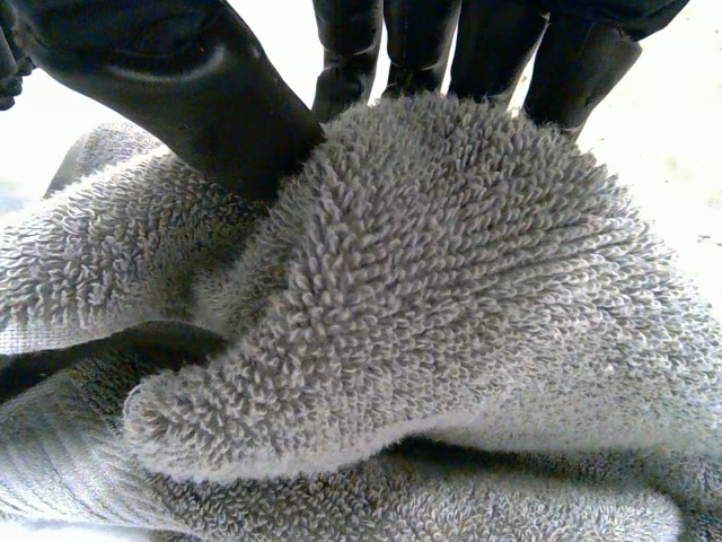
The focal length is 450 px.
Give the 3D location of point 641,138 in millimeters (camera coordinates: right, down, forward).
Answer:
(367, -166, 568)

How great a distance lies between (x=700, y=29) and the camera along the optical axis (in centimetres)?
51.0

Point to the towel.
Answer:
(451,282)

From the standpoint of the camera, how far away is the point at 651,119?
0.556 metres

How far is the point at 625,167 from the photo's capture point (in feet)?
1.922

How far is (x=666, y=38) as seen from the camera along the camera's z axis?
0.528 m

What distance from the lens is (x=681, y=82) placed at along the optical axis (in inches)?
20.90

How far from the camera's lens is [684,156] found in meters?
0.548

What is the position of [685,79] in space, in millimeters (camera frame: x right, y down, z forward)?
(394, -225, 528)

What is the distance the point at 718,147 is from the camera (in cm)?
52.7

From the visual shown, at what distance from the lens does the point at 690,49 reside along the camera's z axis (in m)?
0.518
